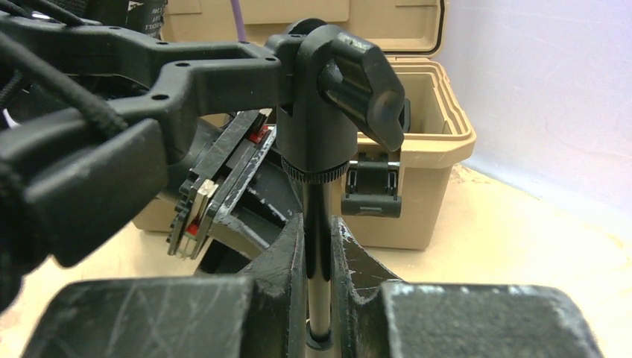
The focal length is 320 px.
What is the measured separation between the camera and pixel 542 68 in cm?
43.1

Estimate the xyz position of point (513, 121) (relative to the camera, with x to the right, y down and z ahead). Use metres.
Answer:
(0.293, -0.094, 0.491)

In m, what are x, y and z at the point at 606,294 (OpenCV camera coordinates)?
(0.314, 0.122, 0.353)

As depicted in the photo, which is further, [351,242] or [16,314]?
[16,314]

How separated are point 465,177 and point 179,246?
47.5 cm

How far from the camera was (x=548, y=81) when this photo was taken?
43.2 cm

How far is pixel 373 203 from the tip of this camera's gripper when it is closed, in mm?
127

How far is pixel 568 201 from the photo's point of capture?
0.470 m

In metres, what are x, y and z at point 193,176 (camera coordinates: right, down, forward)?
(-0.064, -0.004, 0.161)

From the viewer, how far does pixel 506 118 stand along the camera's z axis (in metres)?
0.498

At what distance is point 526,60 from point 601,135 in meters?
0.136

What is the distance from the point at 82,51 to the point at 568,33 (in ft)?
1.635

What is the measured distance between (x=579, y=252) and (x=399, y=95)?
0.455m

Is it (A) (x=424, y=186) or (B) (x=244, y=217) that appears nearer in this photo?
(B) (x=244, y=217)

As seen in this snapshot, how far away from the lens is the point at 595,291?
0.356 m

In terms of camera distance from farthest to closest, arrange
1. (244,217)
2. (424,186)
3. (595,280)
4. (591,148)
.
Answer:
(591,148) → (595,280) → (424,186) → (244,217)

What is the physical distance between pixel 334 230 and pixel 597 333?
14.30 inches

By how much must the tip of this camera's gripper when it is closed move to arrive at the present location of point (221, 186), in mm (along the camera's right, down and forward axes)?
(-48, -25, 12)

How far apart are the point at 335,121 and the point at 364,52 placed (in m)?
0.022

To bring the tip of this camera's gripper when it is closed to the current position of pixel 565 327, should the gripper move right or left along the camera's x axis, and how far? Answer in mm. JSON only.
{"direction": "right", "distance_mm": 26}

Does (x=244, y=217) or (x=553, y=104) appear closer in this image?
(x=244, y=217)

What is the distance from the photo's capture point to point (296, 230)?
0.115 meters

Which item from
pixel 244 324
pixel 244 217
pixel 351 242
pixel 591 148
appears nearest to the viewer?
pixel 244 324

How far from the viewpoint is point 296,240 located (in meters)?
0.108

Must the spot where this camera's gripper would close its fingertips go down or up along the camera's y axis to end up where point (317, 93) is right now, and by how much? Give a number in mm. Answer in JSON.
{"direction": "up", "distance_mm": 50}

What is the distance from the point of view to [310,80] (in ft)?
0.268

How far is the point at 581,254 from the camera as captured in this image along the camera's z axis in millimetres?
398
